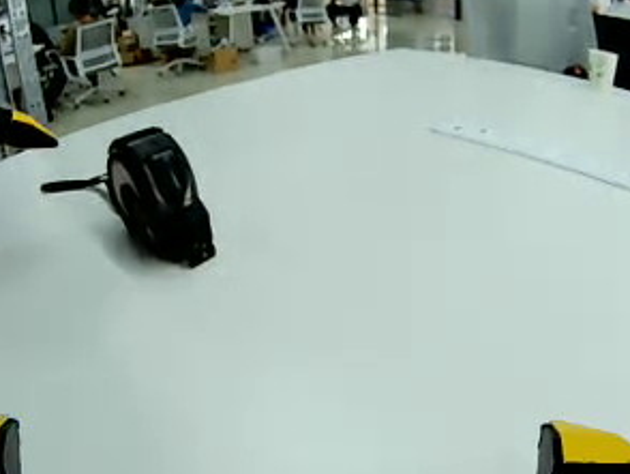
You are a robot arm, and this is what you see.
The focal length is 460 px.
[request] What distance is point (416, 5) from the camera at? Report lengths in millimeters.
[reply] ~5156 mm
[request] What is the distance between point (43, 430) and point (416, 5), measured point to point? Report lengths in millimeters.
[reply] ~6002 mm
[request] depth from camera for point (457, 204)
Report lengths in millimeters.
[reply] ~373 mm
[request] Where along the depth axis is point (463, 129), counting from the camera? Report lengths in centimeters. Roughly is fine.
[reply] ~54 cm
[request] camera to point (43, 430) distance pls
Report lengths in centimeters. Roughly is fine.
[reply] ~19 cm
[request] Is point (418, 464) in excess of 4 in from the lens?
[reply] yes
